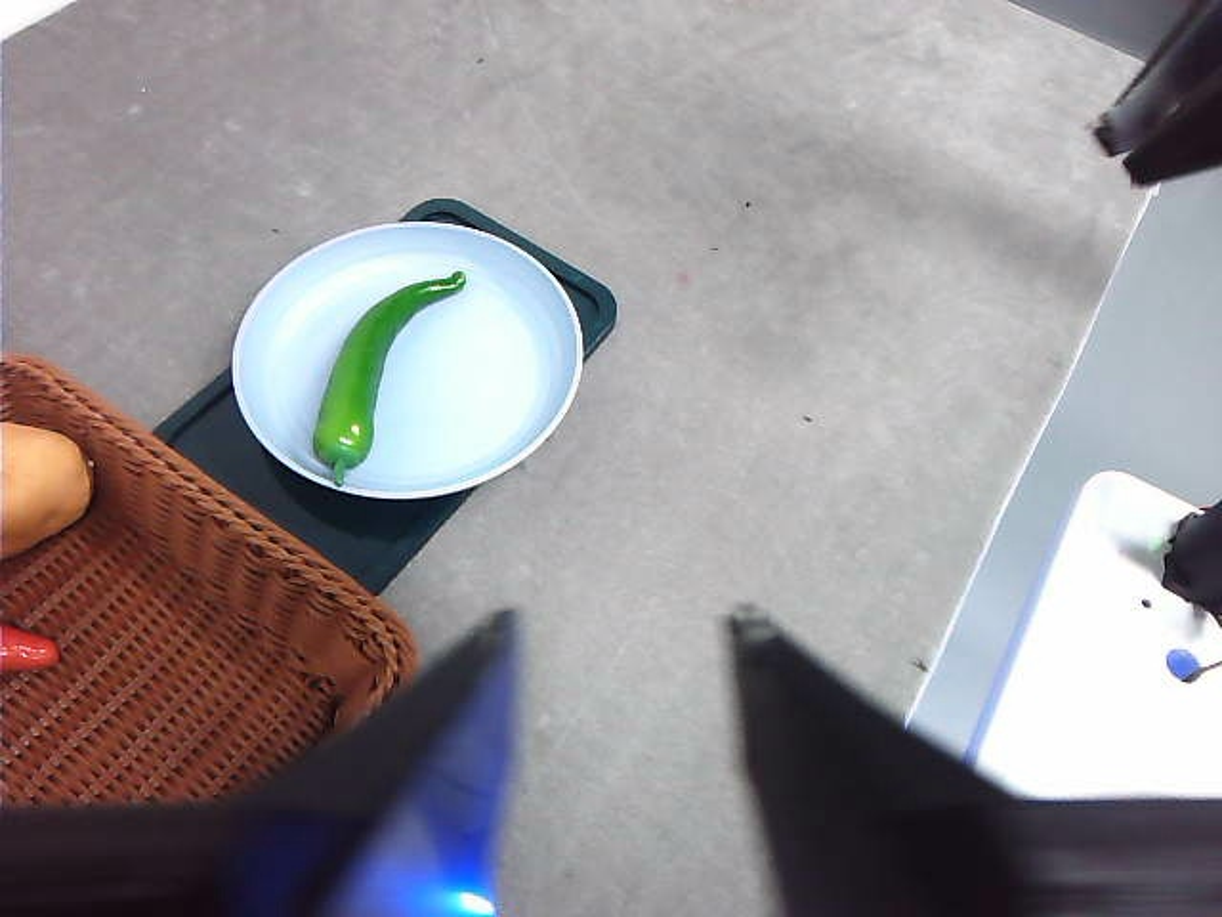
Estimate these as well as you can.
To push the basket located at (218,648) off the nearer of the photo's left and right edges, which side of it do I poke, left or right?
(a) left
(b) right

b

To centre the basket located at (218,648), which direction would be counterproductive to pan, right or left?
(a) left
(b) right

b

